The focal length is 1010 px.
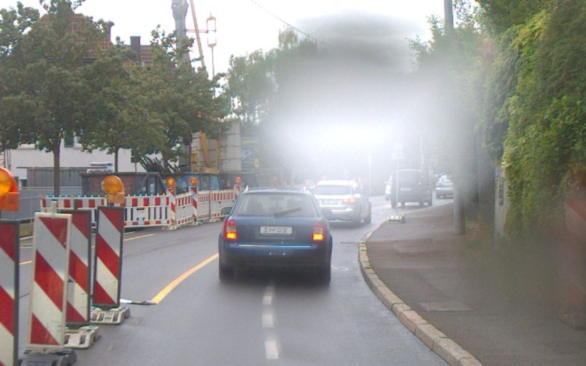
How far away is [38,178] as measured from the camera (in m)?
50.8

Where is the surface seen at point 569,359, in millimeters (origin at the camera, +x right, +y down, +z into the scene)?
(2248, 1372, 8380)

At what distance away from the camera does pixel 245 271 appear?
14588 mm

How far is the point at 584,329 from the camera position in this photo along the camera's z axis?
9.94 metres

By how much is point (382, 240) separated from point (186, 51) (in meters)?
22.5

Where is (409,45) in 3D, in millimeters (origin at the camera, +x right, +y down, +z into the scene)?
(2689, -3033, 23577)

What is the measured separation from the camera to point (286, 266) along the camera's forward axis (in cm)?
1441

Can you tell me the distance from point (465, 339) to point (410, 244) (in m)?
13.8

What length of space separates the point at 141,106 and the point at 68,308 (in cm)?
3159

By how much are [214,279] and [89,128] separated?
1845 cm

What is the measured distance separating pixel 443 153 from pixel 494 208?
4580mm

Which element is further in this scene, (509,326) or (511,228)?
(511,228)

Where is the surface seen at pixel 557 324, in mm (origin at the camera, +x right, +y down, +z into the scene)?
(2664, 1363, 10360)

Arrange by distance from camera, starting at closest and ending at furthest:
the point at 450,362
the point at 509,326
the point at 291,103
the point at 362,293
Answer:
the point at 450,362 < the point at 509,326 < the point at 362,293 < the point at 291,103

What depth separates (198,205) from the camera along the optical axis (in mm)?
34352

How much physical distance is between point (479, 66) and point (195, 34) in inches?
1243

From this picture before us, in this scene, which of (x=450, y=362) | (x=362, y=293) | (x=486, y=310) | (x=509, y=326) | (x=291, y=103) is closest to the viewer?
(x=450, y=362)

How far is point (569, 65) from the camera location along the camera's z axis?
35.7 ft

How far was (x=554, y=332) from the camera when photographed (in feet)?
32.5

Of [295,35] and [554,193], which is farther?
[295,35]

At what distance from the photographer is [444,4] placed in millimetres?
25339

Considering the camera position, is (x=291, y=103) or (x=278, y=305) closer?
(x=278, y=305)

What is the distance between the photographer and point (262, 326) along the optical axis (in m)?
10.9
